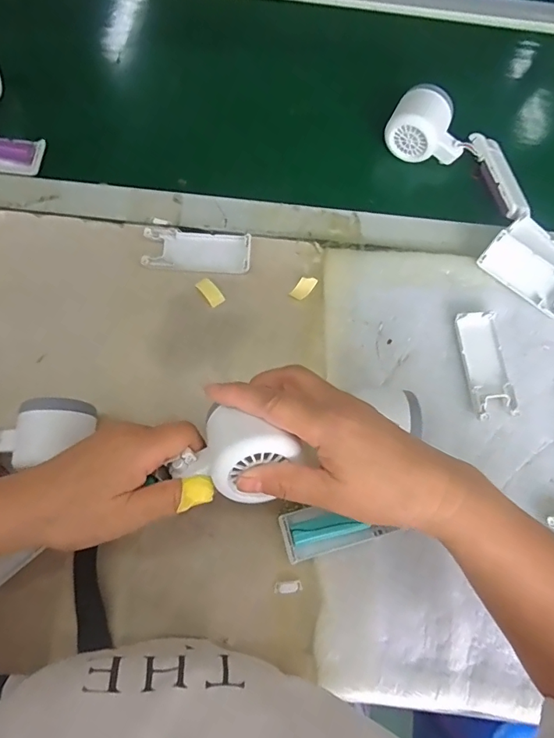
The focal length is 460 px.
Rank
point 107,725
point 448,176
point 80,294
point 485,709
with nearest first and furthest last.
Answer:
point 107,725 → point 485,709 → point 80,294 → point 448,176

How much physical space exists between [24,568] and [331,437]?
0.969 ft

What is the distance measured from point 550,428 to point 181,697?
376mm

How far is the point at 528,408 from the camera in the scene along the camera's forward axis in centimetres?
43.4

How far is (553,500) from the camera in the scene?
1.335 ft

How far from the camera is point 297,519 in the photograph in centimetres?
38.4

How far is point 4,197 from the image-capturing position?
47.4 centimetres

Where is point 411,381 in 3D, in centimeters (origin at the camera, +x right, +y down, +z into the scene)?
(12.8, 1.2, 43.6)

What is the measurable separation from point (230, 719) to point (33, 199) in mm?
483

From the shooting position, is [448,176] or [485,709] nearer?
[485,709]

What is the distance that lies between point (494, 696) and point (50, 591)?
0.36 m

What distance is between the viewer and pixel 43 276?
0.45 meters

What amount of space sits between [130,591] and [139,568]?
0.061 feet

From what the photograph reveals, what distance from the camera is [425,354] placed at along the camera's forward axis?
0.44m

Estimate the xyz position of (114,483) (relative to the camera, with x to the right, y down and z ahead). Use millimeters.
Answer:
(-92, 65, 261)

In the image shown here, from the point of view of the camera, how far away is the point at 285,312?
1.492 feet

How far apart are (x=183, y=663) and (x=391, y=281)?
14.27 inches

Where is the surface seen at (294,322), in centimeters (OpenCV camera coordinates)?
(1.8, -4.6, 45.2)

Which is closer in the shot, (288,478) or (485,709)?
(288,478)

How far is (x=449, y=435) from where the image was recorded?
42.4cm

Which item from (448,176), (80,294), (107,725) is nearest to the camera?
(107,725)

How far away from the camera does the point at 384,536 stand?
0.39 metres

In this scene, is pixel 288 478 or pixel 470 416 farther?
pixel 470 416
